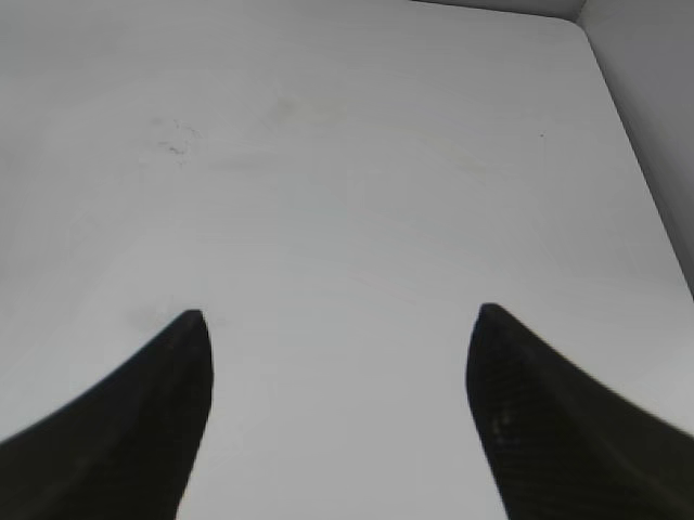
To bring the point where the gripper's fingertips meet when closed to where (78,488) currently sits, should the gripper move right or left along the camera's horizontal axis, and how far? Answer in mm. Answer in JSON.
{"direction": "left", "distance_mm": 29}

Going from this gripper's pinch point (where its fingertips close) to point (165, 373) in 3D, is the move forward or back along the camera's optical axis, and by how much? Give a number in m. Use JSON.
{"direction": "back", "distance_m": 0.031}

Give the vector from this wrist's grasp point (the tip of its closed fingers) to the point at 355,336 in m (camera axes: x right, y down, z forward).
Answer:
(0.005, 0.038, 0.229)

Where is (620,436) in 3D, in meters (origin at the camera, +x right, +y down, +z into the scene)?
(0.037, 0.027, 0.073)

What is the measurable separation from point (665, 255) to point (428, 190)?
0.618ft

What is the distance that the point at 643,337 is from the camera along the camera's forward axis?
37.0 cm

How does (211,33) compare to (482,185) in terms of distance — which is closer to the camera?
(482,185)

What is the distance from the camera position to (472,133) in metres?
0.483

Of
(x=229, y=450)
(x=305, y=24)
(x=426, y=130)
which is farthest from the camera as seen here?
(x=305, y=24)

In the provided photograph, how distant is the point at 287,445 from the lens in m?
0.304

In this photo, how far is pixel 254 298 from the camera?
1.180 feet

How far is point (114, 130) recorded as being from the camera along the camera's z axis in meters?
0.445

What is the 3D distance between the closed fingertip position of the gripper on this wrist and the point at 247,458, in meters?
0.208

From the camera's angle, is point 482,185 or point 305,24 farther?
point 305,24

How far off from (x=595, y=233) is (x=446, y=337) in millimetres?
162

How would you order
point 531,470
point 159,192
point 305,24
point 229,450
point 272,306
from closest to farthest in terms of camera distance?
point 531,470
point 229,450
point 272,306
point 159,192
point 305,24

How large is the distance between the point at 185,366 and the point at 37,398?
0.856 feet

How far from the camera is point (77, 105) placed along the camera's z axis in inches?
18.09

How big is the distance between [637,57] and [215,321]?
476 mm

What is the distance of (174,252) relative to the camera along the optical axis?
37.6cm

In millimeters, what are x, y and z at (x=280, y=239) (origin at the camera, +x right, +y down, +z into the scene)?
(-51, 0, 392)

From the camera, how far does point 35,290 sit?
1.141 feet

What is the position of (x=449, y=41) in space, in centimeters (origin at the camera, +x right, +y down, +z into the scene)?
(10.7, -21.2, 57.0)

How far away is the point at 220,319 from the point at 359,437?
11.6 centimetres

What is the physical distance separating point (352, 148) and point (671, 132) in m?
0.287

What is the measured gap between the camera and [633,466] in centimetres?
6.5

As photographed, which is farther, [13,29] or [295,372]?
[13,29]
